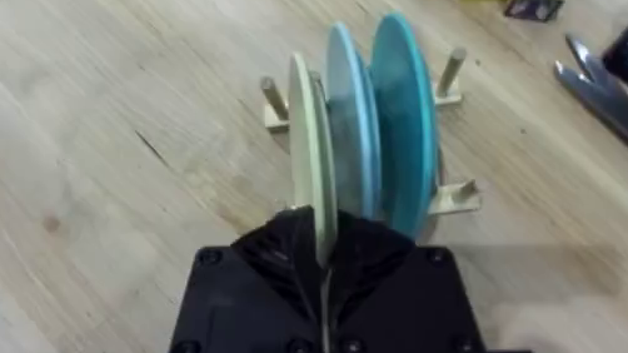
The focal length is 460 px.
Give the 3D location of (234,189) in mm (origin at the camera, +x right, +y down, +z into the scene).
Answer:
(-53, 9, 306)

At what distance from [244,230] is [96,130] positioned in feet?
0.416

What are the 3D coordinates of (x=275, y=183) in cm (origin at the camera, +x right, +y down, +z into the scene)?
(-2.5, 0.5, 30.4)

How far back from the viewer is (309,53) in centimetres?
31.7

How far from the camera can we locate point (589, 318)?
10.79 inches

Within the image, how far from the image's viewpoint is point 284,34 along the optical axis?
0.320 metres

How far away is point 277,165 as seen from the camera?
1.003 feet

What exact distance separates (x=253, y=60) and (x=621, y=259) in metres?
0.269

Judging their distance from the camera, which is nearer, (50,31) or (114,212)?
(114,212)

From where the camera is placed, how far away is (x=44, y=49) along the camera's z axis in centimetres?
33.5

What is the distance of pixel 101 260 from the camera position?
30.6 cm

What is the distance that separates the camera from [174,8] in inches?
13.03

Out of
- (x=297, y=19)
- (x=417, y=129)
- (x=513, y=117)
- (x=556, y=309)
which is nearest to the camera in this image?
(x=417, y=129)

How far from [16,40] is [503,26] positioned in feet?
1.131

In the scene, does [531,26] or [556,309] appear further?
[531,26]

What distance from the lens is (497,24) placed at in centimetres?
30.8

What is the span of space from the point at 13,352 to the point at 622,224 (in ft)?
1.312

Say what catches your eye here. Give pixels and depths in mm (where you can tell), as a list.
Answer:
- teal plate (405, 113): 204 mm
- light blue plate (347, 133)
- cream-yellow plate (313, 157)
- dish rack (440, 200)
